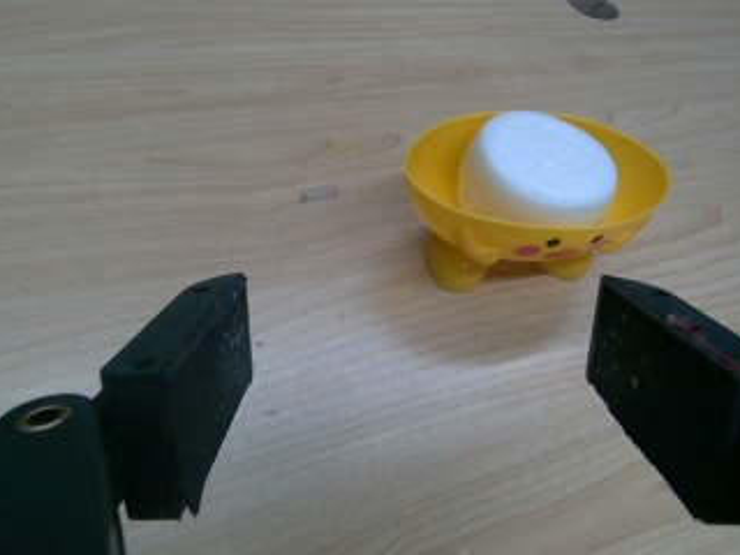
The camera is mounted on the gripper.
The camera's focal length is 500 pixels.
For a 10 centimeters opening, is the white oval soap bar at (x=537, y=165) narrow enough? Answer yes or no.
yes

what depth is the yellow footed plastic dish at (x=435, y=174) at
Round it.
around 23 centimeters

